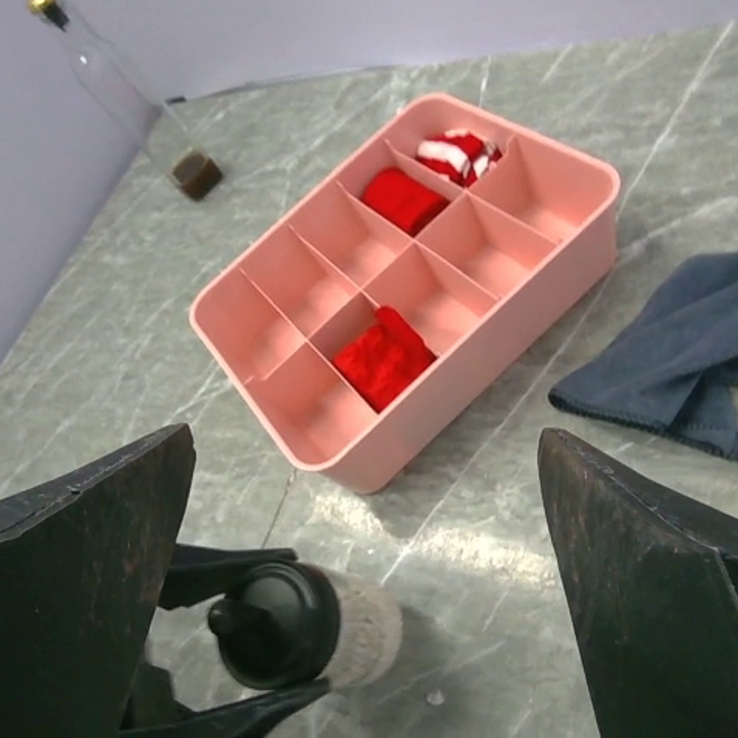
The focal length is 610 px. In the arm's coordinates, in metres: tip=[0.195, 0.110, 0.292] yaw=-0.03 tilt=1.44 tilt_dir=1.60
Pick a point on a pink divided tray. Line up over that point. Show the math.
Pink divided tray: pixel (521, 243)
Spot straight below the gripper: (570, 618)
Offset right in the image: about 0.011 m, ignoring height (the point only appears left of the landing spot because of the viewpoint)
Offset up in the image: about 0.270 m
Image right, in the arm's axes = (cos(yaw), sin(yaw)) = (cos(-0.03), sin(-0.03)) = (1.000, -0.030)
Image up, in the arm's axes = (-sin(yaw), cos(yaw)) = (0.030, 1.000)
Move = offset right * image right + offset up * image up = 0.011 * (1.000, -0.030) + 0.270 * (0.030, 1.000) = (0.019, 0.270) m
New position = tip + move = (0.195, 0.110) + (0.019, 0.270) = (0.214, 0.380) m
Length of the move = sqrt(0.019^2 + 0.270^2) = 0.271 m
Lined up already (within 0.02 m)? 0.271 >= 0.02, so no
